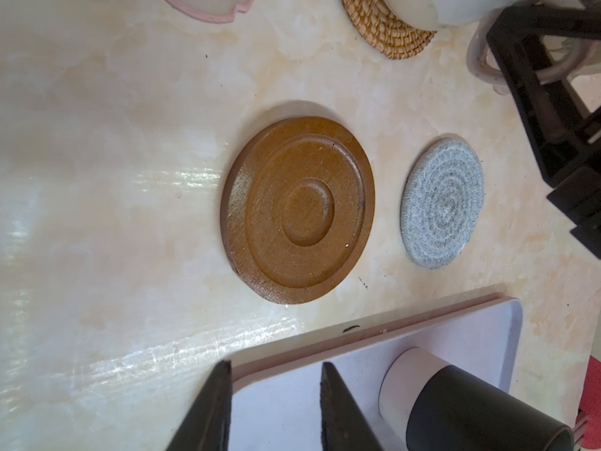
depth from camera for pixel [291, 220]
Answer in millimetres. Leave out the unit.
190
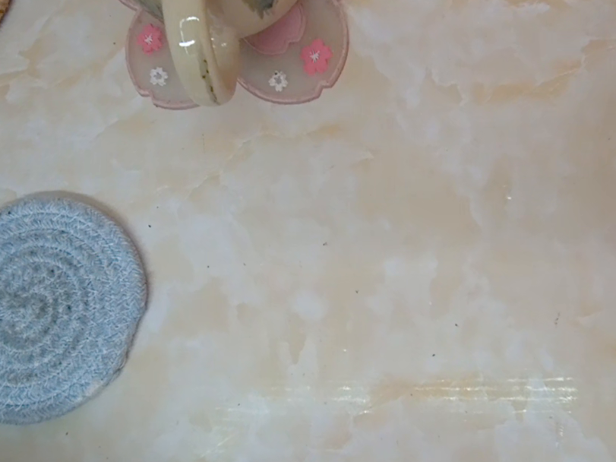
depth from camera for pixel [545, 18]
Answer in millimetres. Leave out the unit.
264
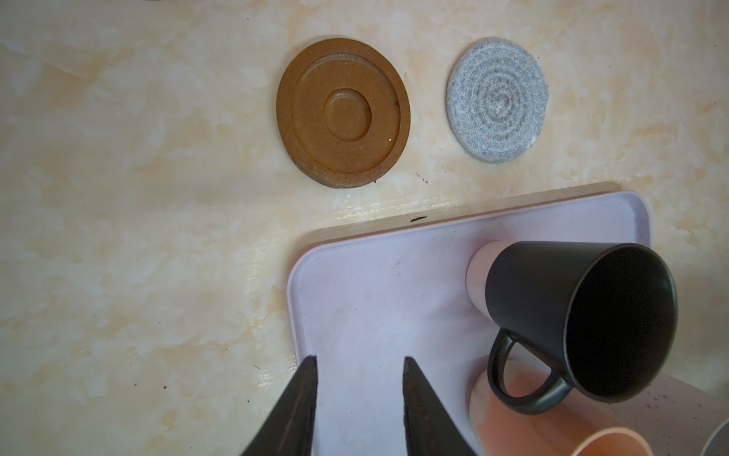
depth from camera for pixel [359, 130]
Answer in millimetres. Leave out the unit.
213
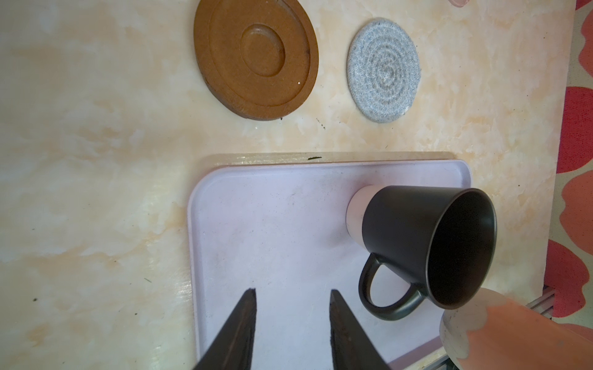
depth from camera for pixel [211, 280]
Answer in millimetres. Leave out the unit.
186
